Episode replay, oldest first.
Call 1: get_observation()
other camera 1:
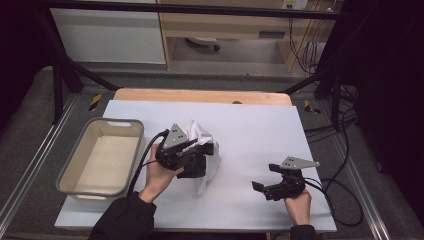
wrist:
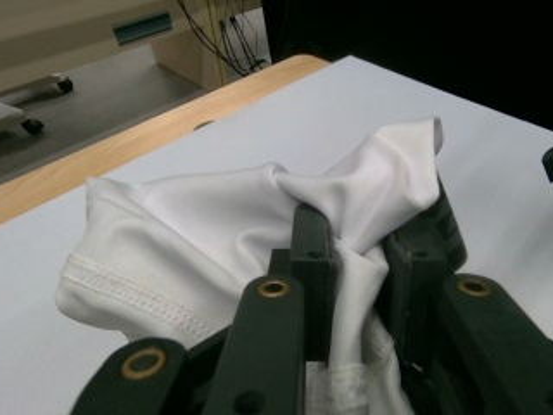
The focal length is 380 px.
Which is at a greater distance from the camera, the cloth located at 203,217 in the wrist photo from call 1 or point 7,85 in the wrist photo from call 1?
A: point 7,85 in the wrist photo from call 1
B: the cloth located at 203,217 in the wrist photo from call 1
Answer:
A: point 7,85 in the wrist photo from call 1
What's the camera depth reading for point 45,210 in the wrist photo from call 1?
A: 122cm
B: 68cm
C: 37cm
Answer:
C: 37cm
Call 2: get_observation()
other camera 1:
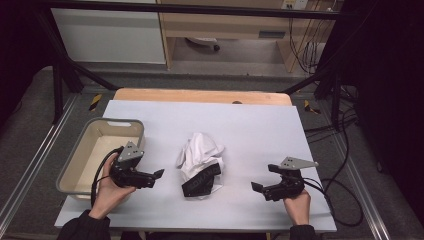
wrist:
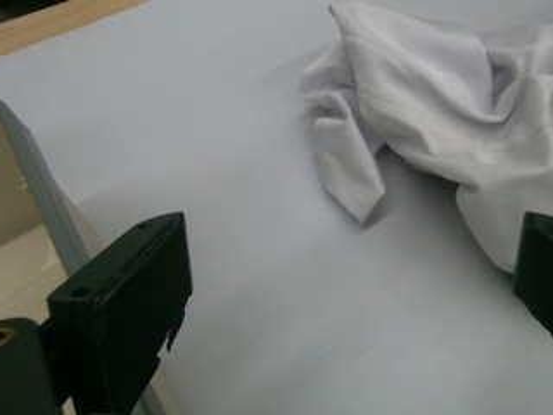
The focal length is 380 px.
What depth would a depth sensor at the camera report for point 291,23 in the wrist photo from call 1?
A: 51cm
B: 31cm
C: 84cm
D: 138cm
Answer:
D: 138cm
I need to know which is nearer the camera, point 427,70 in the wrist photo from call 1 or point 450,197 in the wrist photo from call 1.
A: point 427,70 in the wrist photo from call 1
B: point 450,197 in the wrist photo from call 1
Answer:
B: point 450,197 in the wrist photo from call 1
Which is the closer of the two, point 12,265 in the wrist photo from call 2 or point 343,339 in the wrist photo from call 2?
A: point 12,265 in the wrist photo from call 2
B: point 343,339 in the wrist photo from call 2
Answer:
B: point 343,339 in the wrist photo from call 2
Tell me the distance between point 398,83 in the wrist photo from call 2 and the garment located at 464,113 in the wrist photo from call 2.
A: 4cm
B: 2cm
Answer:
A: 4cm
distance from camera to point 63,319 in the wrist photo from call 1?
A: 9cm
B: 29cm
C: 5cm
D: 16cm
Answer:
B: 29cm
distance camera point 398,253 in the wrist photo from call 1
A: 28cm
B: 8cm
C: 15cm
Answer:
B: 8cm
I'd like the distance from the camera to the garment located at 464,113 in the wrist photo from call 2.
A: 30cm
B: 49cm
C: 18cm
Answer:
C: 18cm
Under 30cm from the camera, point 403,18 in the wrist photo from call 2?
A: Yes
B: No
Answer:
A: Yes
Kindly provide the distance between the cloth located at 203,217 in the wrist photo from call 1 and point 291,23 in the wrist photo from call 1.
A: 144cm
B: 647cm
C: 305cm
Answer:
A: 144cm
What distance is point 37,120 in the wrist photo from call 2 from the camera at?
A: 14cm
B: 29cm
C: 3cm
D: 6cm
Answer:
B: 29cm
